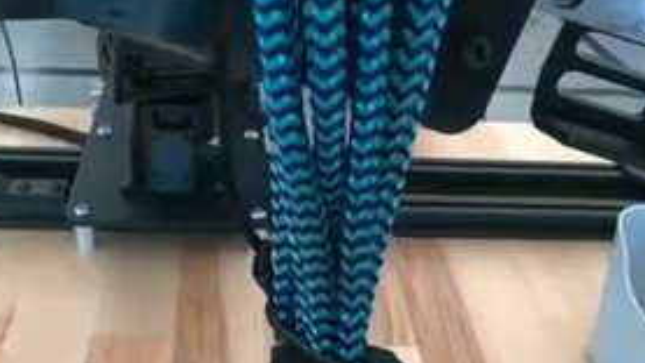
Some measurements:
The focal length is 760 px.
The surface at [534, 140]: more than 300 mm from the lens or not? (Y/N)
Y
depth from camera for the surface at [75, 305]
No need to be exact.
roughly 414 mm
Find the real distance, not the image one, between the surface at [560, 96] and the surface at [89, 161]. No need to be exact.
roughly 386 mm
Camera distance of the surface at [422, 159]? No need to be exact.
roughly 573 mm
